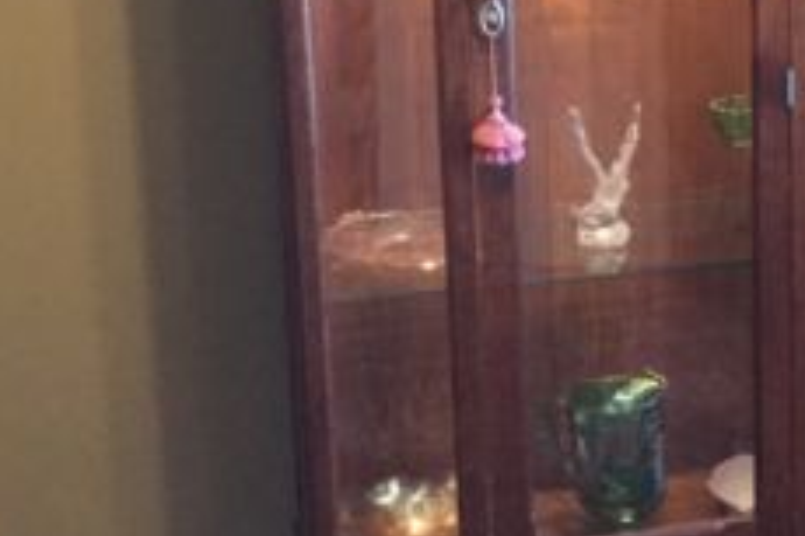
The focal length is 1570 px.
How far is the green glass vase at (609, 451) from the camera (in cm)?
217.0
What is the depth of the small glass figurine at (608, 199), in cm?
216.2
